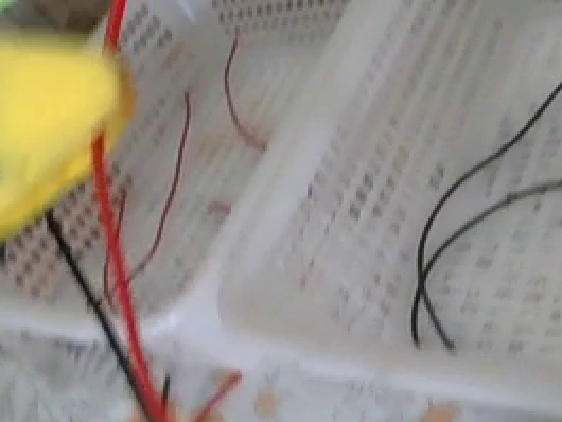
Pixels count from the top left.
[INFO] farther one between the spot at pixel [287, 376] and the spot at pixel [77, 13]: spot at pixel [77, 13]
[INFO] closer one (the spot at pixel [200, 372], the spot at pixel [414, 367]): spot at pixel [414, 367]
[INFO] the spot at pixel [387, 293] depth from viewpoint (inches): 17.2
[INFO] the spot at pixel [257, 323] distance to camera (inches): 14.0
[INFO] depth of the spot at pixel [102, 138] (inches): 8.0
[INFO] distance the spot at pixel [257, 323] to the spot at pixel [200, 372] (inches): 6.3
